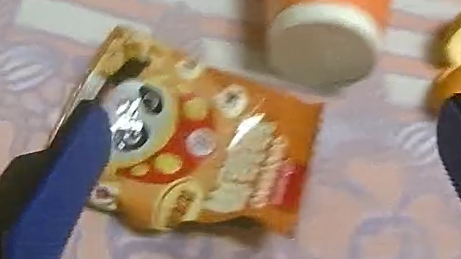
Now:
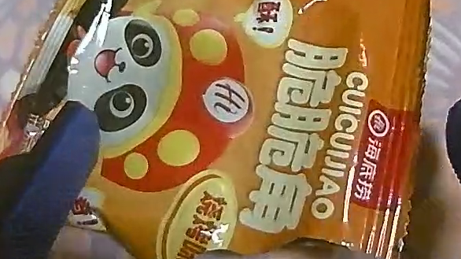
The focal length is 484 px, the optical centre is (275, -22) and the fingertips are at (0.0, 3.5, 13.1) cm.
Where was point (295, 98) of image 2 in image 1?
[243, 146]
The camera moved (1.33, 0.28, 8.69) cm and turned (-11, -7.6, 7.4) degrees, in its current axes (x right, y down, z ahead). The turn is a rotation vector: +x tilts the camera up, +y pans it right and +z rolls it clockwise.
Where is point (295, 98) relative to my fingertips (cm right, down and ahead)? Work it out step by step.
Match in image 1: (243, 146)
Lens distortion: too large to triangulate
Depth by eye ≈ 11.0 cm
Right of the camera = (x - centre x) × depth / focal length = (295 - 275) × 11.0 / 484 = 0.5 cm
Down from the camera = (y - centre y) × depth / focal length = (98 - (-22)) × 11.0 / 484 = 2.7 cm
From the fingertips = (right, down, depth) - fingertips = (0.5, 2.7, 11.0) - (0.0, 3.5, 13.1) = (0.5, -0.8, -2.1) cm
Between the fingers? maybe
